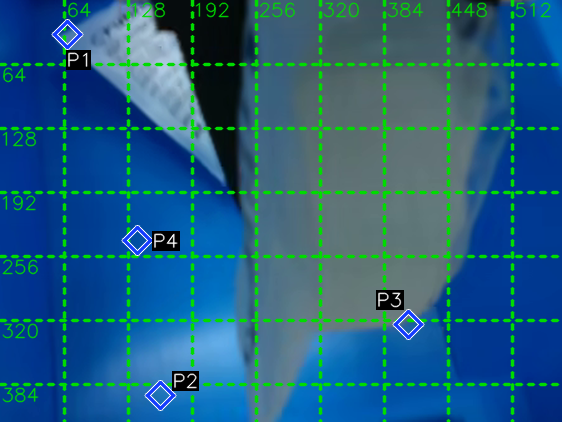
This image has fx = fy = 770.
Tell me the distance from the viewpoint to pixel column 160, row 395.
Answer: approximately 23.2cm
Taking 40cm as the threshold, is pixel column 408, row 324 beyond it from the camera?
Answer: no
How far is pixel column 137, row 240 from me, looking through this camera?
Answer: approximately 26.4cm
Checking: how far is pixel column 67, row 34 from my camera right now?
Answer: approximately 28.9cm
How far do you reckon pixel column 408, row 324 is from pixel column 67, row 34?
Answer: approximately 16.3cm
